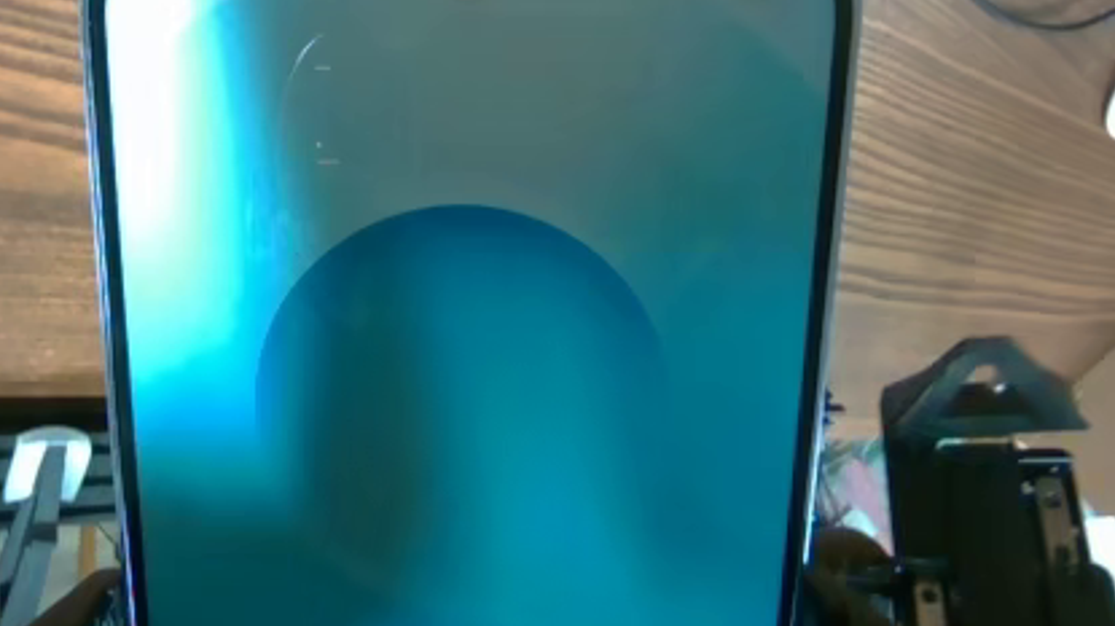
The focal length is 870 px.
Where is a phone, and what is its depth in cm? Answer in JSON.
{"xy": [468, 127], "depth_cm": 8.1}
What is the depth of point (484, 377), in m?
0.09
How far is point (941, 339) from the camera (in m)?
0.62
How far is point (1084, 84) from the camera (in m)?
0.46
